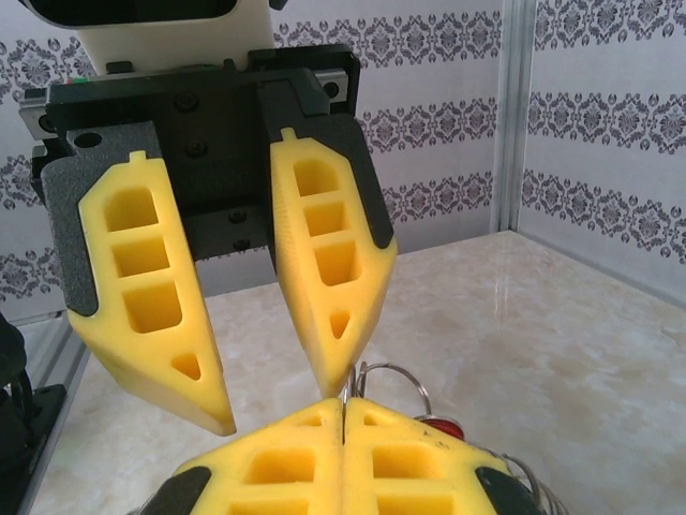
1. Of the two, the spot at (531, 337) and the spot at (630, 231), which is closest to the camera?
The spot at (531, 337) is closer.
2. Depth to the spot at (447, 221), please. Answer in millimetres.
Around 818mm.
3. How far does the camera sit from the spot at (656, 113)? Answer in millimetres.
Roughly 538mm from the viewpoint.
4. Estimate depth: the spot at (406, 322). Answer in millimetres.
The depth is 540mm.
